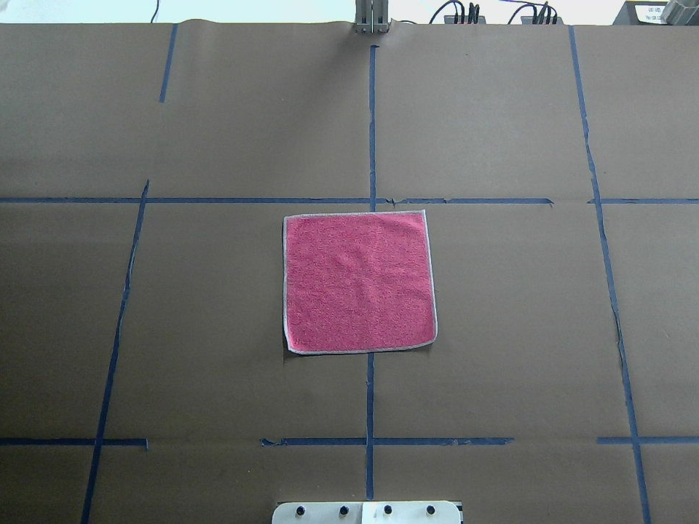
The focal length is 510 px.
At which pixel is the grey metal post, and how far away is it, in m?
(372, 17), 0.991 m
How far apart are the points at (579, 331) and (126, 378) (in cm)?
71.6
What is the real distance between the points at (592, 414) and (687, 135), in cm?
55.5
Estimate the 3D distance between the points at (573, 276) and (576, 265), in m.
0.020
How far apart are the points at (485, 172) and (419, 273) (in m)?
0.232
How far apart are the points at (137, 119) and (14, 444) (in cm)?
57.4
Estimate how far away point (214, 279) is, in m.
0.847
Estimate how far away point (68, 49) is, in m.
1.012
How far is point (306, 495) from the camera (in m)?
0.729
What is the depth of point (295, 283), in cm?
84.1
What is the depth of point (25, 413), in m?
0.764
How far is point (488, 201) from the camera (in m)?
0.899
